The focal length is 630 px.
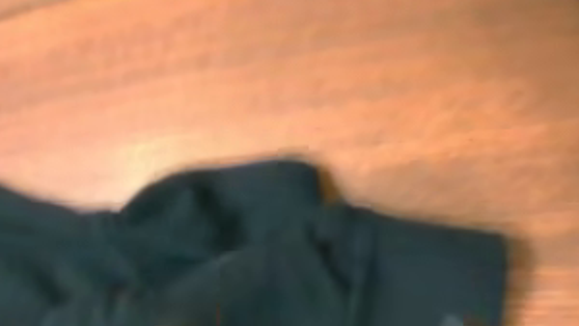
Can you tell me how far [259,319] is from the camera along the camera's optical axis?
0.314 metres

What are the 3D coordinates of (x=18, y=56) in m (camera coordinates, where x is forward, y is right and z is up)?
(0.499, -0.211, 0.084)

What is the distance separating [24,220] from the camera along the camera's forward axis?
41.8cm

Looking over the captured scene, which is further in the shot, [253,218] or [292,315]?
[253,218]

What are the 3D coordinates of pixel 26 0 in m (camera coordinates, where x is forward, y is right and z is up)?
(0.506, -0.210, 0.130)

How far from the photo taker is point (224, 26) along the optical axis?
408 millimetres

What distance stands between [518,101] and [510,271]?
0.082 m

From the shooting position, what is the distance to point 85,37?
46.9cm

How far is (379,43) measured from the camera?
1.134 feet

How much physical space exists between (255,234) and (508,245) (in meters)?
0.130

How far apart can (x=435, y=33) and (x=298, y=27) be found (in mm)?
88

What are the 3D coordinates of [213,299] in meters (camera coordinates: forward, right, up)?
(0.327, -0.038, -0.069)

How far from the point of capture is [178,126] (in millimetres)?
392

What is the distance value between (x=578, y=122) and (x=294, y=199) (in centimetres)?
14.5

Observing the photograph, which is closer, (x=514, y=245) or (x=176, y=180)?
(x=514, y=245)

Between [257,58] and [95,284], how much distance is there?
16.2cm

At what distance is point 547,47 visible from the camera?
29.8 cm

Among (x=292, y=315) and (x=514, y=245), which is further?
(x=292, y=315)

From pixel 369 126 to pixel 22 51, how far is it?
0.312 m

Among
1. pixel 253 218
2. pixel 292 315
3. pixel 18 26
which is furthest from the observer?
pixel 18 26

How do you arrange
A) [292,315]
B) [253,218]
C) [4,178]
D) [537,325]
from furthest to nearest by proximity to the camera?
1. [4,178]
2. [253,218]
3. [292,315]
4. [537,325]

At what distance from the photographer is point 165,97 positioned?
40.7cm

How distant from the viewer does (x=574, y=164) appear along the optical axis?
0.893 feet
